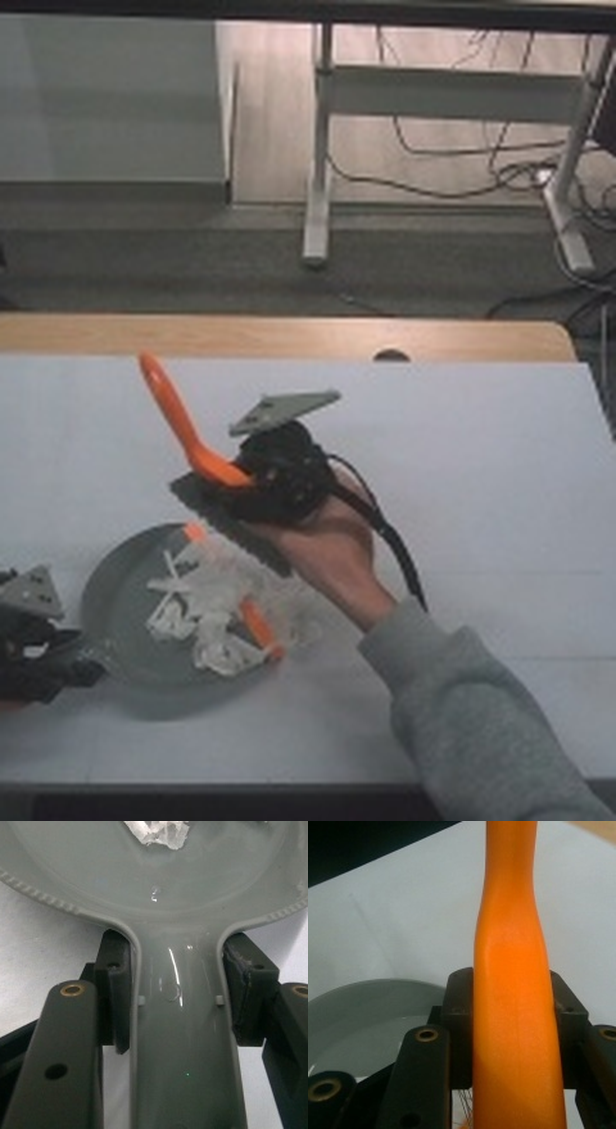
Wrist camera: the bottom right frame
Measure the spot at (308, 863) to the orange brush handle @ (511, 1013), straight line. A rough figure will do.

approx. 17 in

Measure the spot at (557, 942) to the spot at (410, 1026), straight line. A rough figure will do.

approx. 6 in

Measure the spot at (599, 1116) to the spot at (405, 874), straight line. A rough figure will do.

approx. 14 in

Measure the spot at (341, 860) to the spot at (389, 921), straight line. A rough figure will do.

approx. 6 in

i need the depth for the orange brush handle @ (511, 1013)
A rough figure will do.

approx. 3 in

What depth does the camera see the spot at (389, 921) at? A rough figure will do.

approx. 12 in

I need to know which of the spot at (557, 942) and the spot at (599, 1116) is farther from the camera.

the spot at (557, 942)

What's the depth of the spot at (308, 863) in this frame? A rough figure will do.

approx. 16 in

